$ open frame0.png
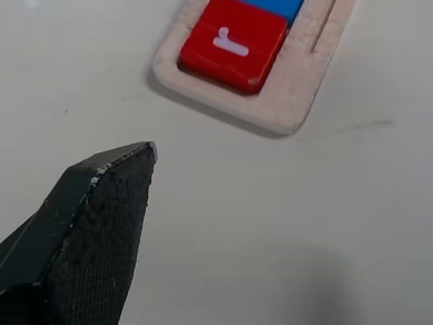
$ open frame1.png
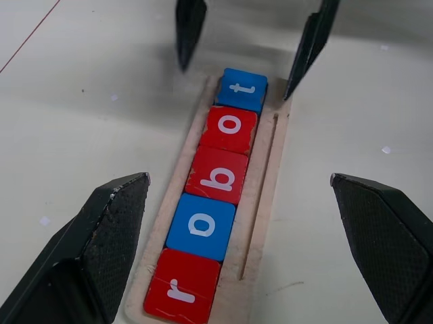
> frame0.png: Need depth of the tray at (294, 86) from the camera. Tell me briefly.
Somewhere near 6.0 in.
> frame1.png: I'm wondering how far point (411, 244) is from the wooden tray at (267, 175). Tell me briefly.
Straight line: 3.9 in.
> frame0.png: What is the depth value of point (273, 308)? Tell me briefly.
I'd estimate 5.2 in.
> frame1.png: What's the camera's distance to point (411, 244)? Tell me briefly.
About 2.4 in.
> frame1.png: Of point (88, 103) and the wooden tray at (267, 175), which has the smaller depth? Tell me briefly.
The wooden tray at (267, 175) is nearer.
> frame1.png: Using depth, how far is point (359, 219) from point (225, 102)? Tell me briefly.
approx 4.7 in
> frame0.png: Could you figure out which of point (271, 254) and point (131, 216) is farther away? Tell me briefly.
Point (271, 254) is deeper.
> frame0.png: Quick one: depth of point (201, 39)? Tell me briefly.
Approximately 5.9 in.
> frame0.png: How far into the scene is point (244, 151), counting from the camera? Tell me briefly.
The depth is 5.9 in.
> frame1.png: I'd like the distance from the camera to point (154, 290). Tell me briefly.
It's 4.8 in away.
